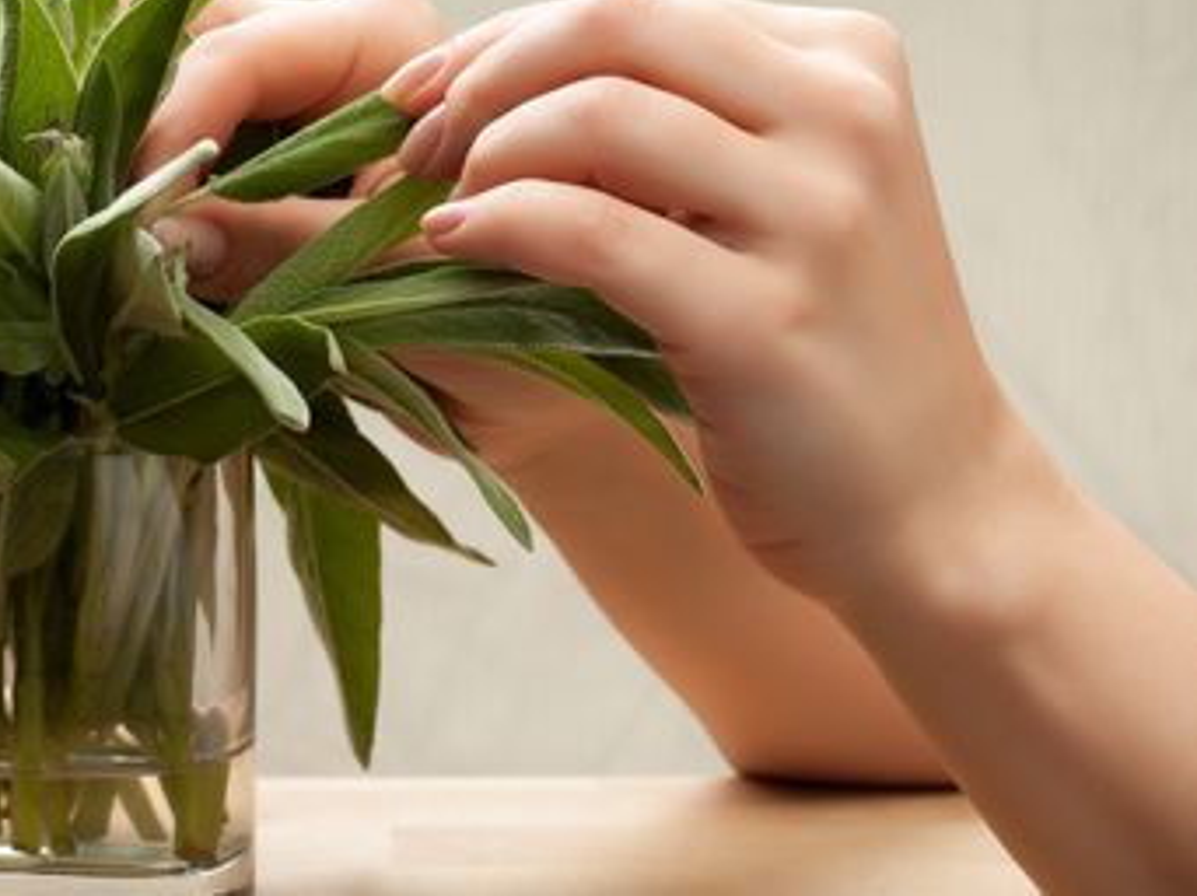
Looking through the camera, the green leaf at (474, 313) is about 0.793 m away.
